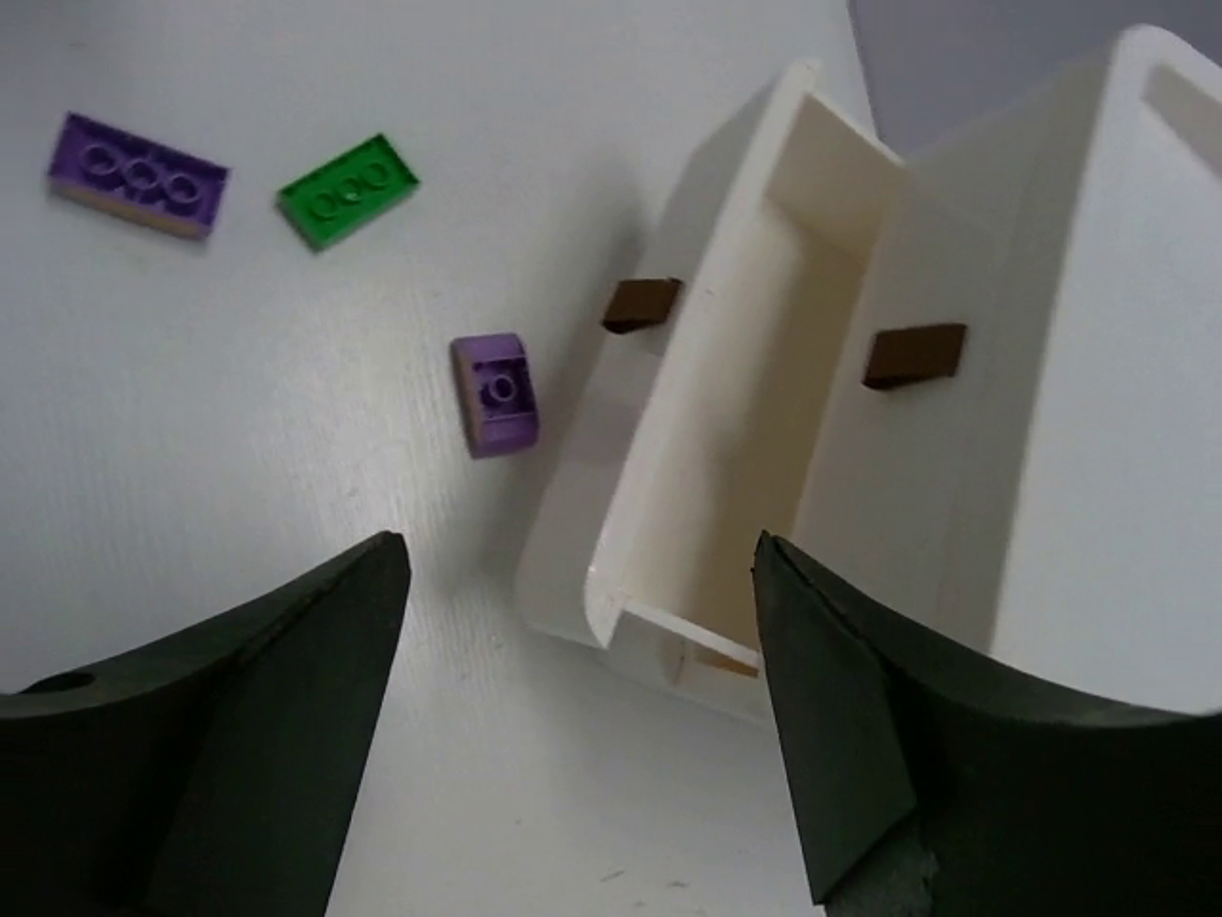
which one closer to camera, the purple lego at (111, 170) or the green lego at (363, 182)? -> the purple lego
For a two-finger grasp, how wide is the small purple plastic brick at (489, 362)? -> about 1.5 inches
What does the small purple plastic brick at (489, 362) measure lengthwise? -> about 2.4 inches
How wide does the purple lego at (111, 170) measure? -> about 1.4 inches
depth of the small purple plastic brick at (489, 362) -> about 15.2 inches
